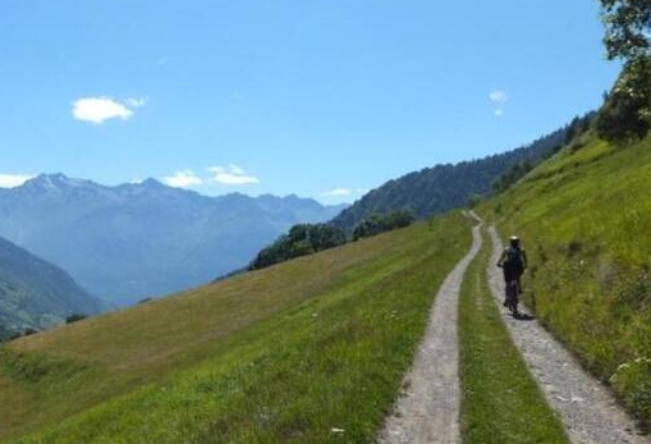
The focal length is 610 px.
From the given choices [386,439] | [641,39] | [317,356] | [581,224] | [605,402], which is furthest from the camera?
[581,224]

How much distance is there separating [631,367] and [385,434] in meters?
6.59

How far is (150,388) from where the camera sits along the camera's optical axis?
3114cm

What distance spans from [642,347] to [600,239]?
43.0 feet

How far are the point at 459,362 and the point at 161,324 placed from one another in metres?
49.9

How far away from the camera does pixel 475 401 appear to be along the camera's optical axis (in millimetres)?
15506

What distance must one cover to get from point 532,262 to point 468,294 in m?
6.24

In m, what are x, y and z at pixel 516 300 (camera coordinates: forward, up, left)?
(29.50, -3.63, -8.74)

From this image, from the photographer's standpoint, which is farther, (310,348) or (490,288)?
(490,288)

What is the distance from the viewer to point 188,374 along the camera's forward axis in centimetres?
3290

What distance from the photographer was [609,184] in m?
56.6

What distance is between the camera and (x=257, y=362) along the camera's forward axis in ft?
83.6

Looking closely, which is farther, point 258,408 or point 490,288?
point 490,288

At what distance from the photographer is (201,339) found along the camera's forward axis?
51.4 metres

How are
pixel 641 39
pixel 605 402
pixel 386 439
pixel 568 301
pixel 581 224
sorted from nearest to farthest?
pixel 386 439 → pixel 605 402 → pixel 568 301 → pixel 641 39 → pixel 581 224

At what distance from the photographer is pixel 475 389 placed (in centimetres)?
1654

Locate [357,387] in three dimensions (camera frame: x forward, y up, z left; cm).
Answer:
(1548, -414, -76)

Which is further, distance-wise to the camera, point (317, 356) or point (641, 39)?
point (641, 39)

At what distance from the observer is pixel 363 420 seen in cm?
1341

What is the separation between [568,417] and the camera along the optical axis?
1432 cm

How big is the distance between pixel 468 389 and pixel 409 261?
139 feet

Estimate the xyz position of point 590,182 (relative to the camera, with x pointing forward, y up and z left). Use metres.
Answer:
(73.69, 4.54, -30.06)

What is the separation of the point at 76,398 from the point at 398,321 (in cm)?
3002
